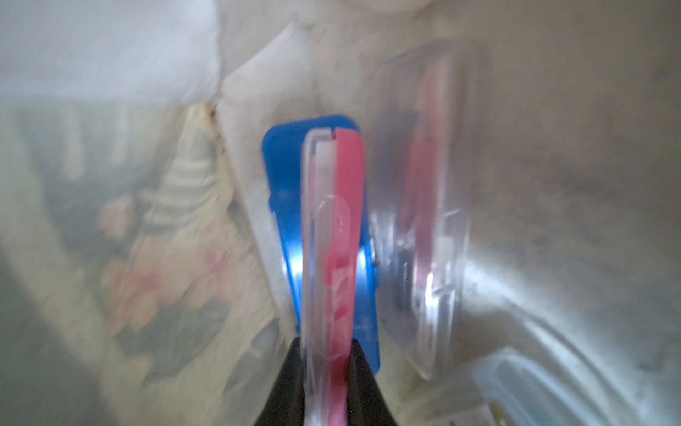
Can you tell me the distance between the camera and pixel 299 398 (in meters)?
0.066

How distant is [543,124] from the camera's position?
85mm

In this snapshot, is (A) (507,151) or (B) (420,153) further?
(B) (420,153)

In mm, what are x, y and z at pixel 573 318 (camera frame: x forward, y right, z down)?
(97, 99, 40)

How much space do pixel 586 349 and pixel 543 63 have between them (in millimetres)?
106

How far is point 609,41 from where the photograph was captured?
70 millimetres

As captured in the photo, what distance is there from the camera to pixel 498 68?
89 mm

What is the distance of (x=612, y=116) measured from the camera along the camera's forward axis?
7.4 centimetres

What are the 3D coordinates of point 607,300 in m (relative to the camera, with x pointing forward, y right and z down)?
(0.088, 0.103, 0.030)

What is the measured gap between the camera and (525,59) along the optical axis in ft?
0.273

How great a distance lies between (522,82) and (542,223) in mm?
51

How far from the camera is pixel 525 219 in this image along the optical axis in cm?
9.8

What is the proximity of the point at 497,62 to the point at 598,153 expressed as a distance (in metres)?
0.044

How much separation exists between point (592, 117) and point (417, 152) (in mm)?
60

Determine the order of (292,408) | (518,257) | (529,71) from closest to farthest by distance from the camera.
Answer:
1. (292,408)
2. (529,71)
3. (518,257)

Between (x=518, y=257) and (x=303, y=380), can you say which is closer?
(x=303, y=380)

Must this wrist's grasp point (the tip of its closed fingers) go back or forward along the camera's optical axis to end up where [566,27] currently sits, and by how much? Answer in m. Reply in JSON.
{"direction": "back", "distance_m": 0.020}

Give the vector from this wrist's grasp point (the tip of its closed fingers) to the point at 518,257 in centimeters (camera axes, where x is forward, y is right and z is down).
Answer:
(0.9, 8.1, -3.3)

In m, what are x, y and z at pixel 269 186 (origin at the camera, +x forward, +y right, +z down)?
(0.111, -0.029, -0.012)

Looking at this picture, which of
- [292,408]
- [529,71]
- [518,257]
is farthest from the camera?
[518,257]

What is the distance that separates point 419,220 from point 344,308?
75 millimetres

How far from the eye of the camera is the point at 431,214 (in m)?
0.126

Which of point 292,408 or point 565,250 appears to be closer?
point 292,408

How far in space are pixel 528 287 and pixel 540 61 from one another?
8.4cm

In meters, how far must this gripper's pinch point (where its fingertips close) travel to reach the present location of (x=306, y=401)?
0.020

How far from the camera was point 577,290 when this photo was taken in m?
0.093
